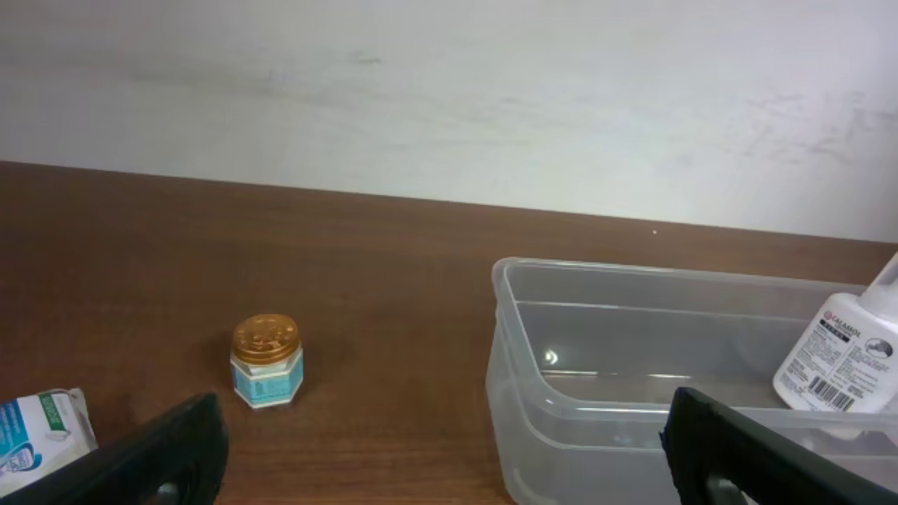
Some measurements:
**Turned a quarter turn clockwise, would the white bottle at 836,373 sit above the jar in the picture?**
no

**In the camera image, which way should you not move to go from the jar toward the white bottle at 836,373, left or right?**
left

